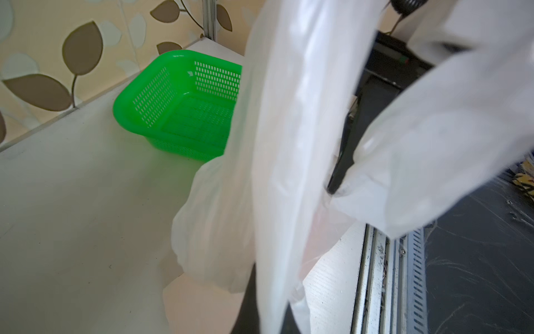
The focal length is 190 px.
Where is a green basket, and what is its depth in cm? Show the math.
Position in the image: (175, 106)
Edge pixels: (163, 150), (189, 50)
Size in pixels = sqrt((189 - 163)**2 + (150 - 50)**2) = 103 px
Physical size ~ 24.4 cm
Distance from the camera = focal length * physical size / size in pixels = 190 * 24.4 / 103 = 45.0 cm
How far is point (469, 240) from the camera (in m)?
0.45
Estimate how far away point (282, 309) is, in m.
0.06
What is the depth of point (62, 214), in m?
0.32
